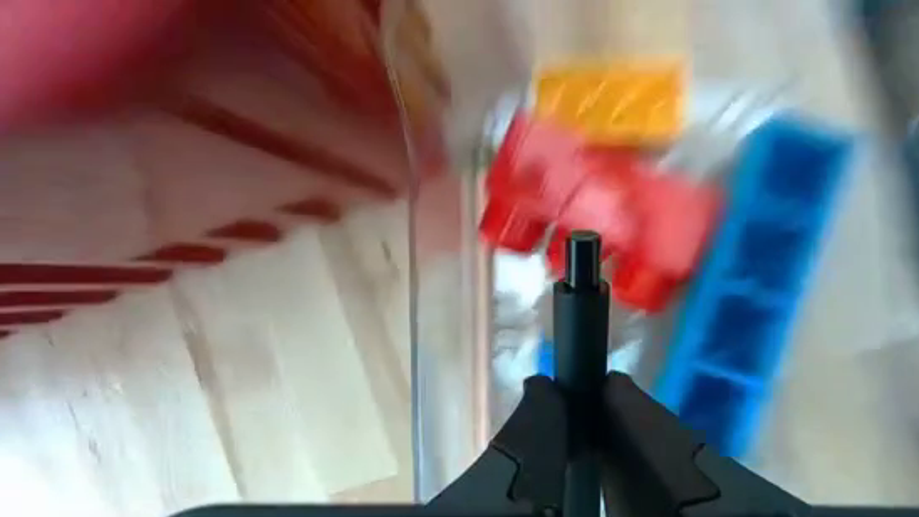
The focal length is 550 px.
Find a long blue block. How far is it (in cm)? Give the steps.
Position in the image: (750, 284)
Edge pixels: (702, 267), (798, 300)
Span in pixels = √((798 - 702)² + (300 - 267)²) = 102 px
True span ≈ 3.7 cm
Depth = focal length · true span / span in pixels = 550 · 3.7 / 102 = 20.0 cm
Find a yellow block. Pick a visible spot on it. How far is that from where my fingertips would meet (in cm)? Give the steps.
Where the fingertips would meet: at (586, 402), depth ≈ 11.0 cm
Yellow block: at (616, 99), depth ≈ 25.2 cm
Forward = object depth - fingertip depth = 25.2 - 11.0 = 14.2 cm
Right of the fingertips ≈ 2.7 cm
Down from the fingertips ≈ -11.5 cm
Straight-line distance = √(forward² + right² + down²) = √(14.2² + 2.7² + (-11.5)²) = 18.5 cm
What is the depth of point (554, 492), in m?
0.06
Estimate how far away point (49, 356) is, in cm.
28.5
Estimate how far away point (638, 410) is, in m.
0.09
